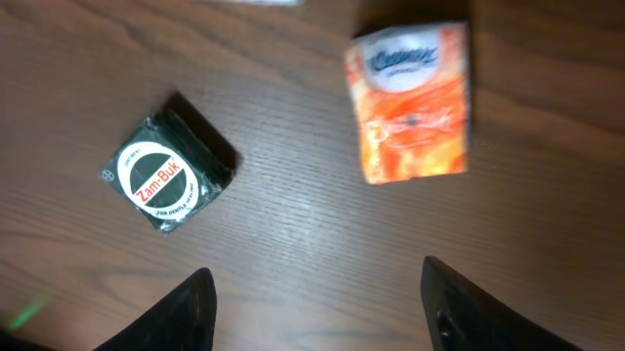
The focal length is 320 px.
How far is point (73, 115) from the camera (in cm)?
21.7
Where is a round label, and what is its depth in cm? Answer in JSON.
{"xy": [152, 169], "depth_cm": 19.8}
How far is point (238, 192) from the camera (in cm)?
22.4
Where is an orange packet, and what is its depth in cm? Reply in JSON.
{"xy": [406, 61], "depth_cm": 14.3}
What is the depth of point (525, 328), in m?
0.057
